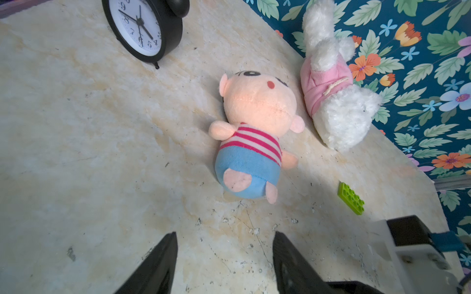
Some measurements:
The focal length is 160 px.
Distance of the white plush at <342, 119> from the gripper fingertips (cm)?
approx. 30.8 centimetres
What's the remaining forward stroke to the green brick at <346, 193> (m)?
approx. 0.195 metres
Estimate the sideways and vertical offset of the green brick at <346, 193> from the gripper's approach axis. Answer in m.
right 0.241 metres / down 0.139 metres
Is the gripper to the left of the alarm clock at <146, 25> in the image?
no
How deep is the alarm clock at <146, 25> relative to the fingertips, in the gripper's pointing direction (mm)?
approx. 185 millimetres
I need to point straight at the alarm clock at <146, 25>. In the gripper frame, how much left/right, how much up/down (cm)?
left 10.0 centimetres / up 12.4 centimetres
